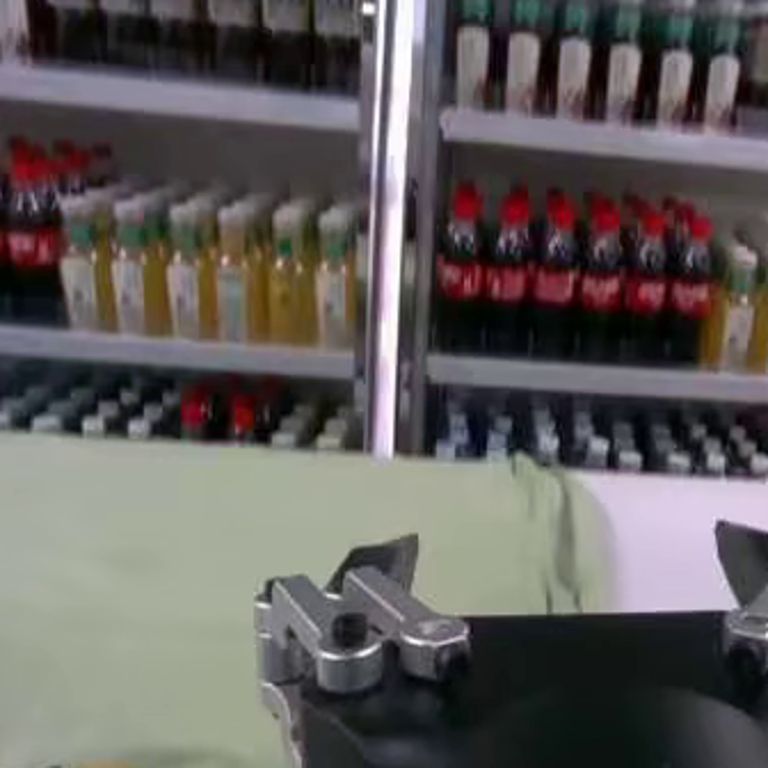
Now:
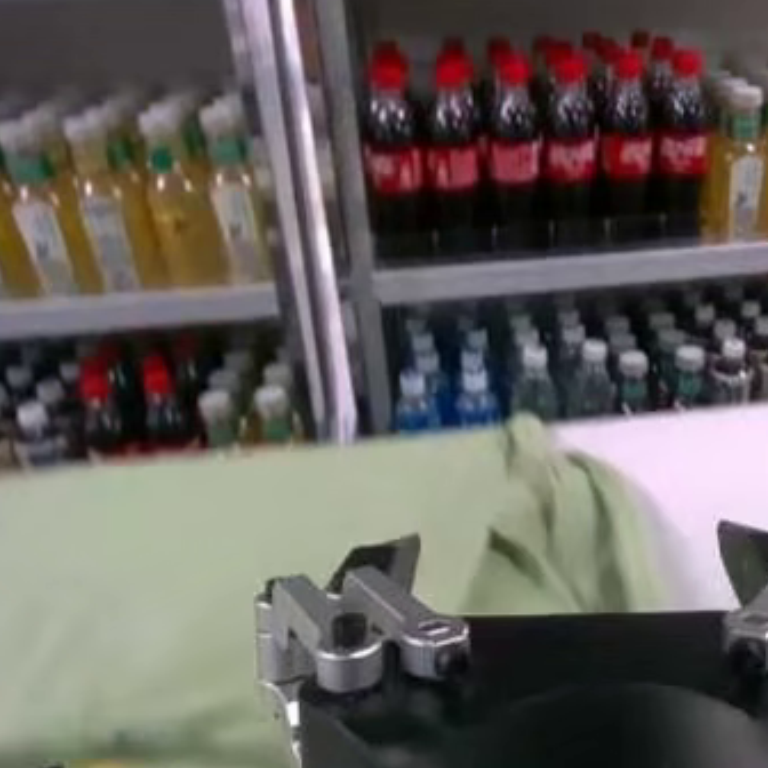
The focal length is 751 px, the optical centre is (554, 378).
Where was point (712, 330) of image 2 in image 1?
[701, 445]
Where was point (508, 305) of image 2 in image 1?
[533, 400]
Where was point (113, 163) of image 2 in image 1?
[247, 244]
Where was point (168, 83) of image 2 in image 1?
[293, 190]
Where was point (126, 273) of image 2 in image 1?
[239, 328]
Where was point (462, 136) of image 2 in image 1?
[516, 259]
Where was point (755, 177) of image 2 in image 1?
[746, 323]
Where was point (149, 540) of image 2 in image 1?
[276, 490]
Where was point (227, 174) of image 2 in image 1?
[330, 264]
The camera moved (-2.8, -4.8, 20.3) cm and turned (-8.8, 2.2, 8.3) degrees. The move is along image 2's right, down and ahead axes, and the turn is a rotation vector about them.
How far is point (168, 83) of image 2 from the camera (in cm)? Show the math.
Match in image 1: (293, 190)
Lens distortion: small
Corrected for the turn = (293, 190) rotated by (8.8, -2.2, -8.3) degrees = (212, 103)
Shift in x = 212 - 168 = 44 px
Pixels from centre = 212 - 554 = -342 px
Depth = (focal length * move right - pixels from centre * move ahead) / shift = (751 * (-2.8) - (-342) * 20.3) / 44 = (-2102.8 - (-6942.6)) / 44 = 4839.8 / 44 = 110.0 cm
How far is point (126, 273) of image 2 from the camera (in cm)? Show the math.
Match in image 1: (239, 328)
Lens distortion: small
Corrected for the turn = (239, 328) rotated by (8.8, -2.2, -8.3) degrees = (186, 259)
Shift in x = 186 - 126 = 60 px
Pixels from centre = 186 - 554 = -368 px
Depth = (focal length * move right - pixels from centre * move ahead) / shift = (751 * (-2.8) - (-368) * 20.3) / 60 = (-2102.8 - (-7470.4)) / 60 = 5367.6 / 60 = 89.5 cm
